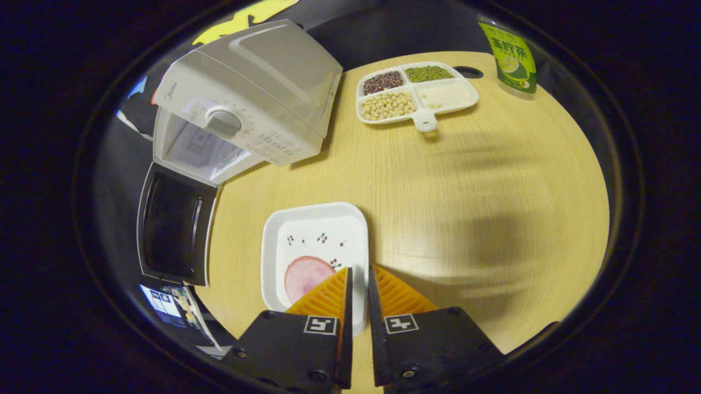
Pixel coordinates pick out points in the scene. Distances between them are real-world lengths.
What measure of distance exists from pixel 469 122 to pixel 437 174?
86 millimetres

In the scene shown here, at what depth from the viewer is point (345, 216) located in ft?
0.567

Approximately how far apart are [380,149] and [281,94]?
5.23 inches

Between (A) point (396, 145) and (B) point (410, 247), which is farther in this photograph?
(A) point (396, 145)

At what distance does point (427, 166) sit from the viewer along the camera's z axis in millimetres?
152

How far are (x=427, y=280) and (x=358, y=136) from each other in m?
0.195

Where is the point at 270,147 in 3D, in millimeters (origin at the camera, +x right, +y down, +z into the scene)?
(-100, -74, 185)

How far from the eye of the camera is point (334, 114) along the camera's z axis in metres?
0.249

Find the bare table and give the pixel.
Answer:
(493, 191)

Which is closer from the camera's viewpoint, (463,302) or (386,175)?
(463,302)

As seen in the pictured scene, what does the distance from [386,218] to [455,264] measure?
78 mm

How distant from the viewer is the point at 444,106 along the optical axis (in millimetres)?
146

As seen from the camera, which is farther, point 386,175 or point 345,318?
point 386,175

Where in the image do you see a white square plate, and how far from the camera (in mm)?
(315, 241), 181 mm

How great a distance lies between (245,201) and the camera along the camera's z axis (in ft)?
0.989

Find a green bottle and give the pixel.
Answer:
[510, 54]

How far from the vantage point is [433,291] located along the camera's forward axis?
11.5 centimetres

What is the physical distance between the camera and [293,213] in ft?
0.638

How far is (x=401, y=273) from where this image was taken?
0.439 ft

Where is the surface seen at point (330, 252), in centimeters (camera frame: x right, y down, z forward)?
(-2.3, 5.7, 16.6)

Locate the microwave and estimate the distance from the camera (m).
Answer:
(246, 104), 0.113 m
